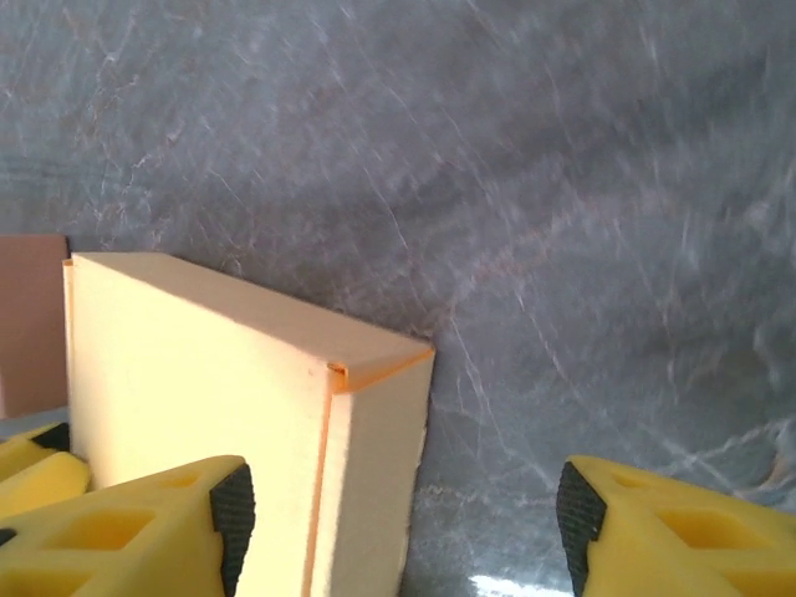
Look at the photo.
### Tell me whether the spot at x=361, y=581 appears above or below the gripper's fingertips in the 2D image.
Below

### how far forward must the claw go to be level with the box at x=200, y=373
Roughly 0.052 m

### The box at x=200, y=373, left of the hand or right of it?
Left

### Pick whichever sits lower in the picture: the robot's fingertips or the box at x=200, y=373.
The robot's fingertips

